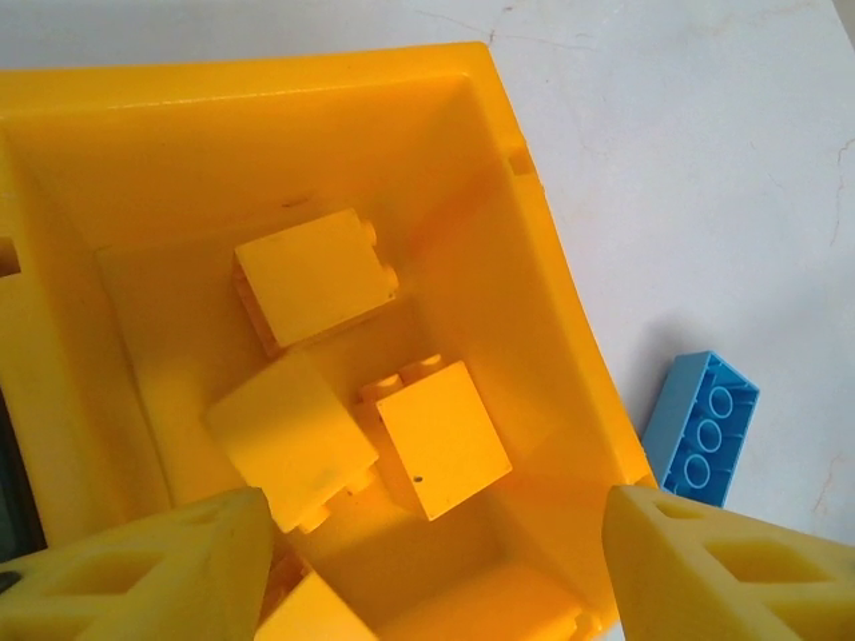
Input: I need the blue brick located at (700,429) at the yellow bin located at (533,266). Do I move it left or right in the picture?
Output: left
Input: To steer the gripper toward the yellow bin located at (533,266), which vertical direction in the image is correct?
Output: up
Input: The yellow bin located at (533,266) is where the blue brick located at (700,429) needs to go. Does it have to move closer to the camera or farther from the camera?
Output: closer
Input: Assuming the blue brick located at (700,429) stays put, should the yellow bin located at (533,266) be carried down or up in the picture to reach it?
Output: down
